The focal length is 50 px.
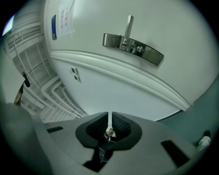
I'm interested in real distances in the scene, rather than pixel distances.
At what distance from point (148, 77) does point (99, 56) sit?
0.345 m

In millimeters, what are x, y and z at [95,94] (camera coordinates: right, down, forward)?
(-176, 93, 643)

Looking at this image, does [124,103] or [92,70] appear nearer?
[92,70]

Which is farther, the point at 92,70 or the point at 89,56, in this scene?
the point at 92,70

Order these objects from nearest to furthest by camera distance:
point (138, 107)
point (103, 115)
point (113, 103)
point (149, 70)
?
point (103, 115) < point (149, 70) < point (138, 107) < point (113, 103)

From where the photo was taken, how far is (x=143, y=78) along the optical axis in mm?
289

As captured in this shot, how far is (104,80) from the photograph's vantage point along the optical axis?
43.5cm

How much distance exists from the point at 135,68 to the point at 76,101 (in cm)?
192.2

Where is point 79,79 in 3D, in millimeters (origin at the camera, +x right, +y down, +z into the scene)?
(-375, -88, 576)

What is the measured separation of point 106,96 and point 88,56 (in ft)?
1.401

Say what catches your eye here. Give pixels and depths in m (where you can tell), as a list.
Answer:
- key (110,133)
- door lock (136,47): 0.194 m
- lever handle (129,25)

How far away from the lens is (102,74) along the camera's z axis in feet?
1.328

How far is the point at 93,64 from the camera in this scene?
1.121 feet

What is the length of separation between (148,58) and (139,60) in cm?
4.7

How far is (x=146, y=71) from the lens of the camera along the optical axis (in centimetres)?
26.7

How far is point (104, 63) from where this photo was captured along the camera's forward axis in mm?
320

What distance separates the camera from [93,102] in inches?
34.22

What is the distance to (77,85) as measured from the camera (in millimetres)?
714
